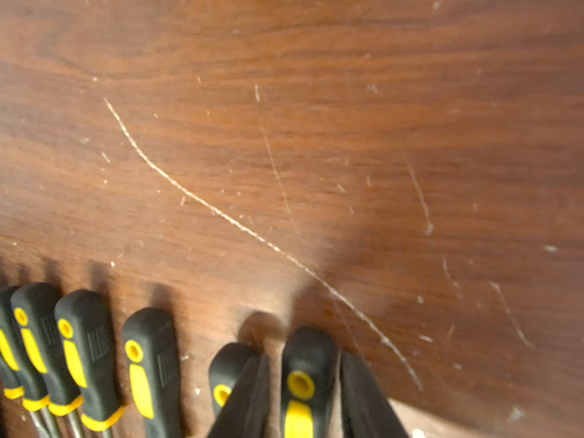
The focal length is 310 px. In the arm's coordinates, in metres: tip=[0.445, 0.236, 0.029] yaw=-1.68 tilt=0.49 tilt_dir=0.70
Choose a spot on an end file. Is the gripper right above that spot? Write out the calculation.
End file: pixel (302, 399)
Going straight down, the gripper lands at: (305, 378)
Error right in the picture ≈ 0.000 m
Error up in the picture ≈ -0.003 m
Picture right, in the arm's axes = (cos(yaw), sin(yaw)) = (cos(-1.68), sin(-1.68)) = (-0.109, -0.994)
Picture up, in the arm's axes = (-sin(yaw), cos(yaw)) = (0.994, -0.109)
Move = error right × picture right + error up × picture up = 0.000 × (-0.109, -0.994) + (-0.003) × (0.994, -0.109) = (-0.003, 0.000) m
New position = tip + move = (0.445, 0.236) + (-0.003, 0.000) = (0.442, 0.236) m
Distance to move = √((-0.003)² + 0.000²) = 0.003 m
Lined up (within 0.02 m)? 0.003 < 0.02, so yes
